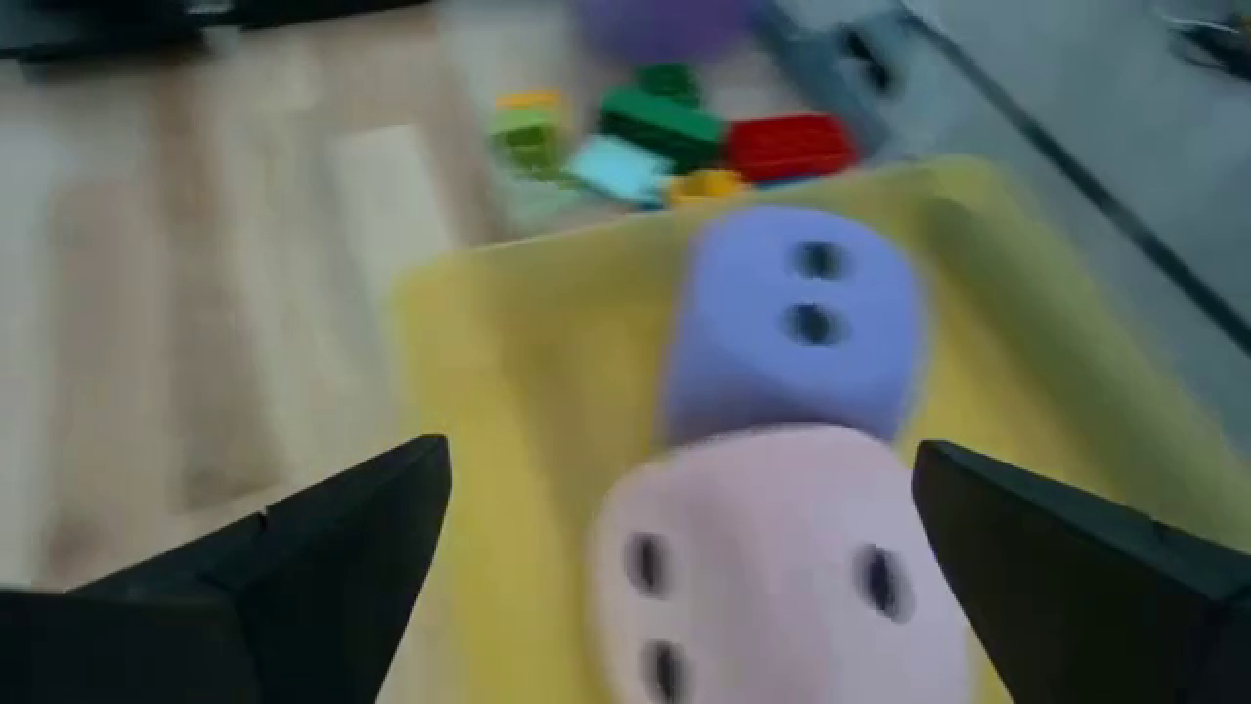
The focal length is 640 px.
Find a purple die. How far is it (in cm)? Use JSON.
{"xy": [796, 343], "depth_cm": 19.8}
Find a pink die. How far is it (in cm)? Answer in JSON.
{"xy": [775, 603], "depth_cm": 14.9}
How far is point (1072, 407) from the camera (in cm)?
27.8
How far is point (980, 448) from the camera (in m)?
0.275
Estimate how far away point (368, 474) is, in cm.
8.8
